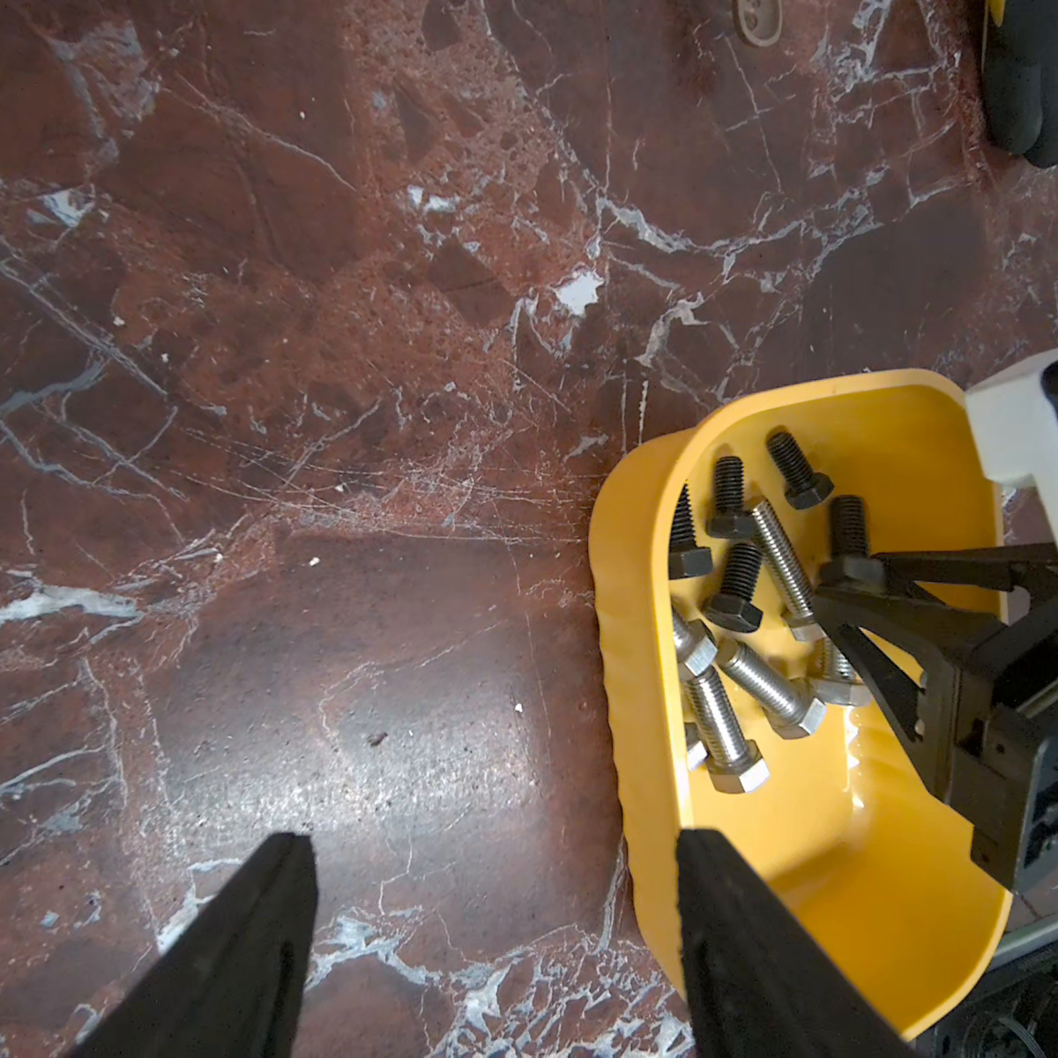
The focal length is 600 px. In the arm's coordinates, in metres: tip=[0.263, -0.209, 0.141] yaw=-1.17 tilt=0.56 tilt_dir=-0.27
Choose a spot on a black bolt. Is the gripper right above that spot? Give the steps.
Black bolt: pixel (806, 482)
Spot straight below the gripper: (364, 661)
Offset right in the picture ≈ 0.193 m
Offset up in the picture ≈ 0.061 m
Picture right, in the arm's axes = (cos(yaw), sin(yaw)) = (cos(-1.17), sin(-1.17)) = (0.390, -0.921)
Picture up, in the arm's axes = (-sin(yaw), cos(yaw)) = (0.921, 0.390)
Move = offset right * picture right + offset up * picture up = 0.193 * (0.390, -0.921) + 0.061 * (0.921, 0.390) = (0.131, -0.154) m
New position = tip + move = (0.263, -0.209) + (0.131, -0.154) = (0.394, -0.363) m
Distance to move = sqrt(0.131^2 + (-0.154)^2) = 0.202 m
Lined up (within 0.02 m)? 0.202 >= 0.02, so no
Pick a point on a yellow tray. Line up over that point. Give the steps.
Yellow tray: pixel (846, 835)
Spot straight below the gripper: (364, 661)
Offset right in the picture ≈ 0.237 m
Offset up in the picture ≈ -0.104 m
Picture right, in the arm's axes = (cos(yaw), sin(yaw)) = (cos(-1.17), sin(-1.17)) = (0.390, -0.921)
Picture up, in the arm's axes = (-sin(yaw), cos(yaw)) = (0.921, 0.390)
Move = offset right * picture right + offset up * picture up = 0.237 * (0.390, -0.921) + (-0.104) * (0.921, 0.390) = (-0.003, -0.259) m
New position = tip + move = (0.263, -0.209) + (-0.003, -0.259) = (0.260, -0.468) m
Distance to move = sqrt((-0.003)^2 + (-0.259)^2) = 0.259 m
Lined up already (within 0.02 m)? 0.259 >= 0.02, so no
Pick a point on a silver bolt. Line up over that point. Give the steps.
Silver bolt: pixel (771, 534)
Spot straight below the gripper: (364, 661)
Offset right in the picture ≈ 0.173 m
Offset up in the picture ≈ 0.040 m
Picture right, in the arm's axes = (cos(yaw), sin(yaw)) = (cos(-1.17), sin(-1.17)) = (0.390, -0.921)
Picture up, in the arm's axes = (-sin(yaw), cos(yaw)) = (0.921, 0.390)
Move = offset right * picture right + offset up * picture up = 0.173 * (0.390, -0.921) + 0.040 * (0.921, 0.390) = (0.104, -0.144) m
New position = tip + move = (0.263, -0.209) + (0.104, -0.144) = (0.367, -0.353) m
Distance to move = sqrt(0.104^2 + (-0.144)^2) = 0.178 m
Lined up already (within 0.02 m)? 0.178 >= 0.02, so no
